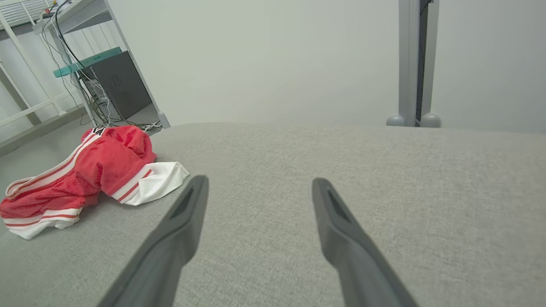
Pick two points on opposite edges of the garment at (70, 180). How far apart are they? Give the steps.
True size ~ 22.6 cm
Edge pixels: (0, 203), (155, 154)
Size in the image = sqrt((155 - 0)**2 + (203 - 154)**2) = 163 px
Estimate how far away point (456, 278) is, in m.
0.165
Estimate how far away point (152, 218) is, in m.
0.305
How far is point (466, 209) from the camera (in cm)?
20.6
